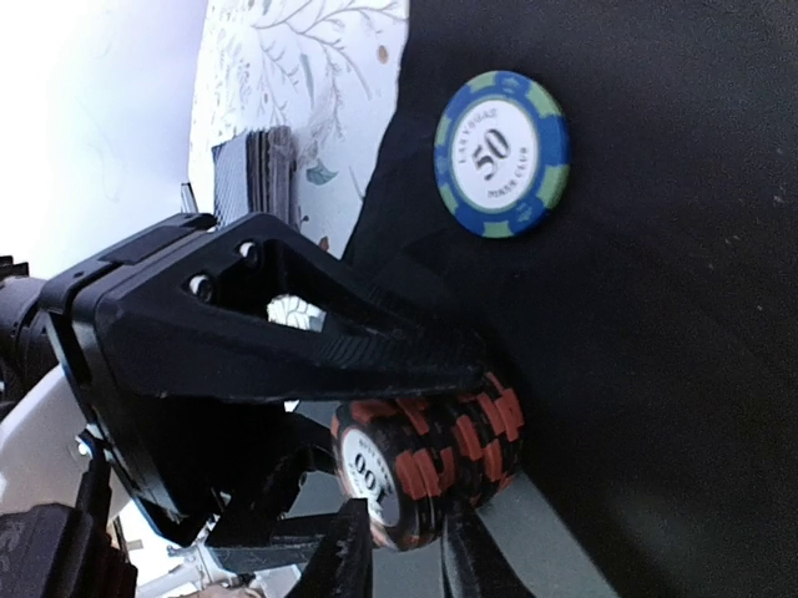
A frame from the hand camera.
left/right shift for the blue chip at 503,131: Right 2.2 centimeters
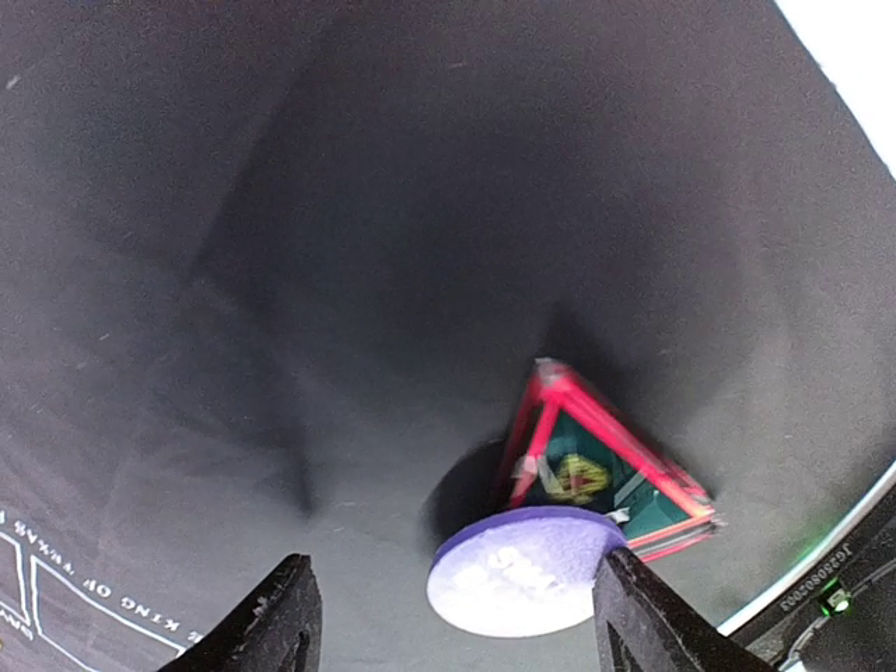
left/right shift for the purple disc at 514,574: Right 1.2 centimeters
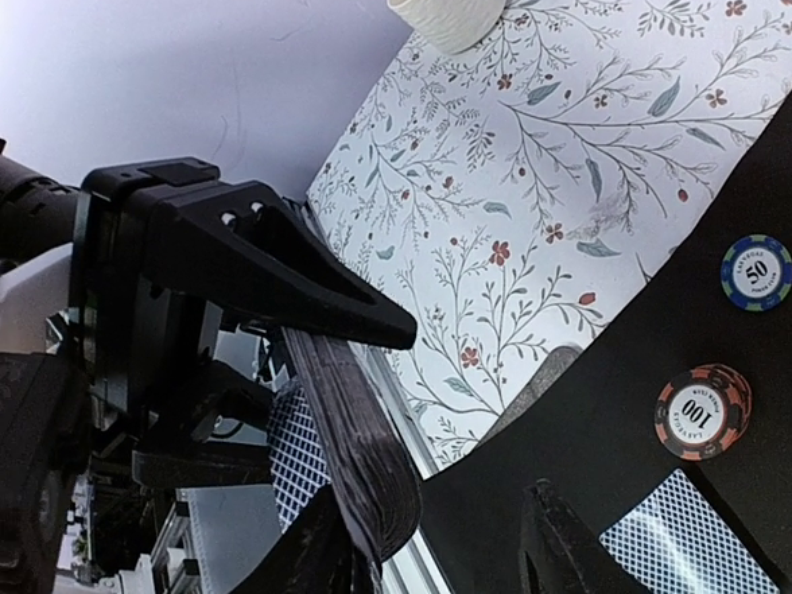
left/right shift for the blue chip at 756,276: Right 16.3 centimeters
